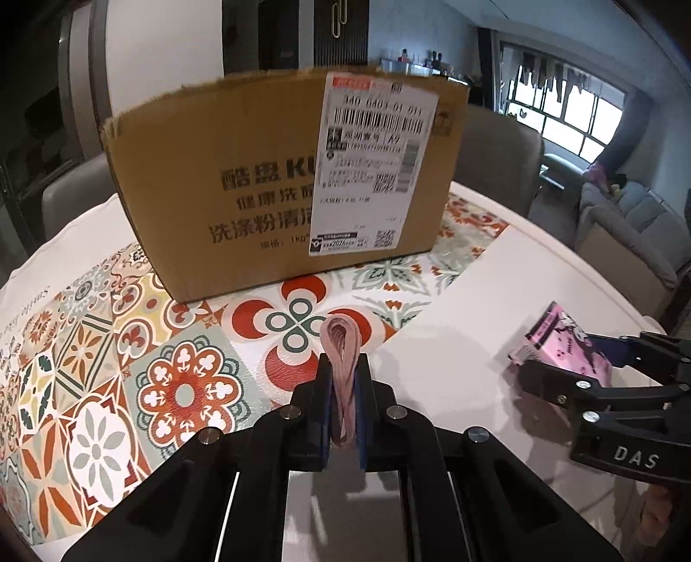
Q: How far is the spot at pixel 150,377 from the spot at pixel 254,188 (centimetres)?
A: about 14.2 cm
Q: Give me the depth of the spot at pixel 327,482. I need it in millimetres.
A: about 108 mm
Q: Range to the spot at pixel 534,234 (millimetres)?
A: about 270 mm
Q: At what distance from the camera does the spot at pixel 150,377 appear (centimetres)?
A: about 14.0 cm
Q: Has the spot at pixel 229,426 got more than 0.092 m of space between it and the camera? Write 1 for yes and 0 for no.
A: 1
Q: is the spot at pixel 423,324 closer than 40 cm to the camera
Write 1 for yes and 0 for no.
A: 1
